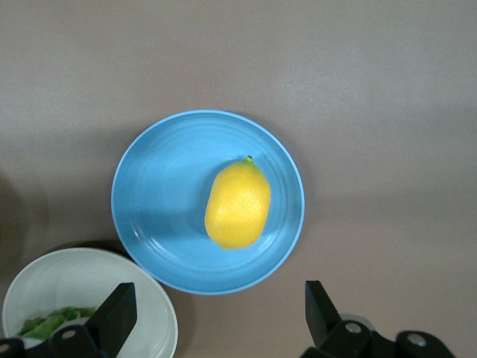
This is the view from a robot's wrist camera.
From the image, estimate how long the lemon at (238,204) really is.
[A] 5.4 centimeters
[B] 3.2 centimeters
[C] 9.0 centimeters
C
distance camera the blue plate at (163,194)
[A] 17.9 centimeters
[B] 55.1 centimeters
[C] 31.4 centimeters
C
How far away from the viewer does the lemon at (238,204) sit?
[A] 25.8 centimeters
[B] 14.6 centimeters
A
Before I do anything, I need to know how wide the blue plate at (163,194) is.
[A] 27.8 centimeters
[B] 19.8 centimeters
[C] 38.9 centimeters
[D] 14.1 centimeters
B
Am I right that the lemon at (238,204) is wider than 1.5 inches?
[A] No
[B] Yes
B
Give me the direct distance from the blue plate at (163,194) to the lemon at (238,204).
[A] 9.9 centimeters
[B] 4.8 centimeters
A
